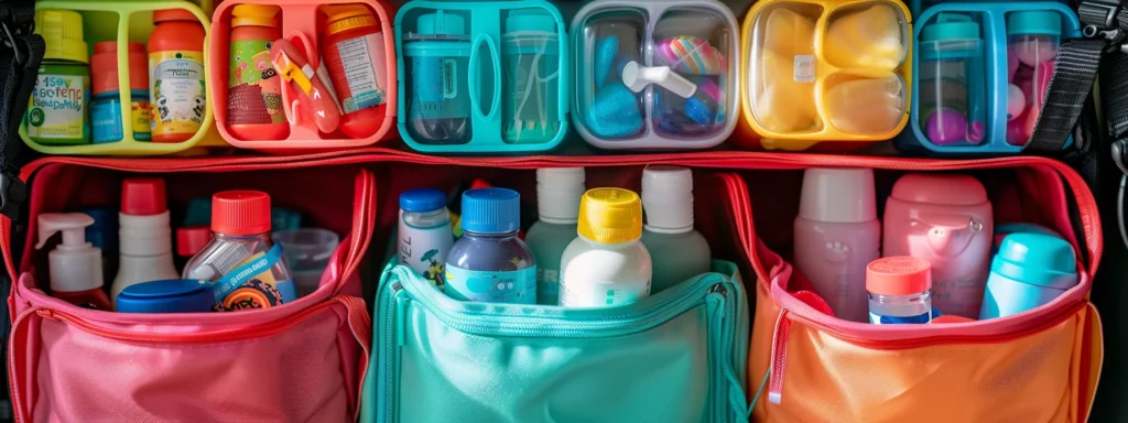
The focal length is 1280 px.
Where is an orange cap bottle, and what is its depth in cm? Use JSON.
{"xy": [176, 76], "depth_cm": 96.0}
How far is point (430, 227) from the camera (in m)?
0.984
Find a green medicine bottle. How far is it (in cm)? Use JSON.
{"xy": [61, 82], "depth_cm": 95.7}
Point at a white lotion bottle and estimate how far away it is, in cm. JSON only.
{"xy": [606, 252], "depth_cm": 91.9}
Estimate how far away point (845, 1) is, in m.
0.952
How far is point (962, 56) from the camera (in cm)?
97.0
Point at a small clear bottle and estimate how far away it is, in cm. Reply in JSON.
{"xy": [554, 226], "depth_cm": 99.1}
